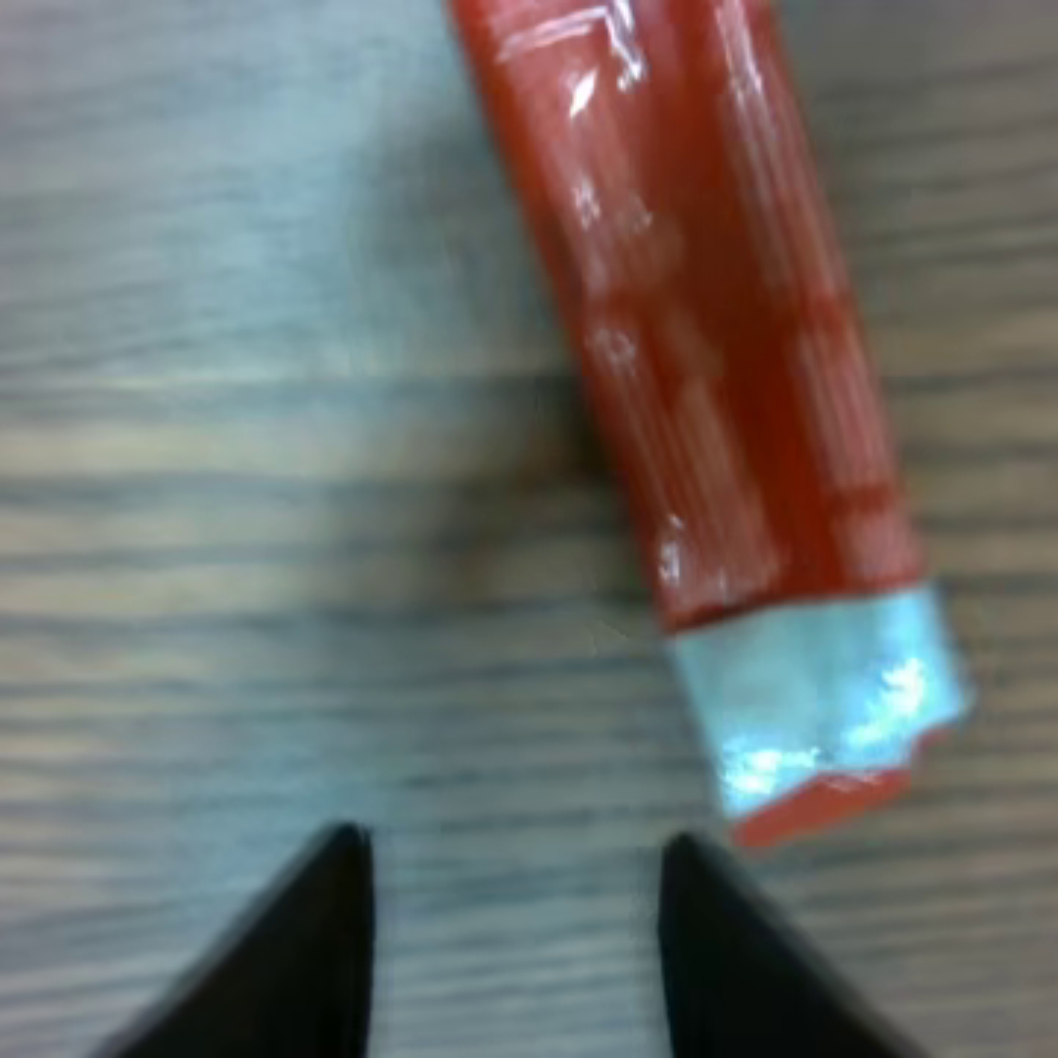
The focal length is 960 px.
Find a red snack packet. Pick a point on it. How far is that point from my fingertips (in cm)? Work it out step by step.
Where the fingertips would meet: pixel (524, 875), depth ~ 9.5 cm
Red snack packet: pixel (636, 86), depth ~ 9.9 cm
Forward = object depth - fingertip depth = 9.9 - 9.5 = 0.4 cm
Right of the fingertips ~ 1.2 cm
Down from the fingertips ~ -8.1 cm
Total distance = sqrt(forward**2 + right**2 + down**2) = sqrt(0.4**2 + 1.2**2 + (-8.1)**2) = 8.2 cm
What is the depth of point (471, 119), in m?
0.10
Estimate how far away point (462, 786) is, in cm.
13.1
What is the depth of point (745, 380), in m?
0.11
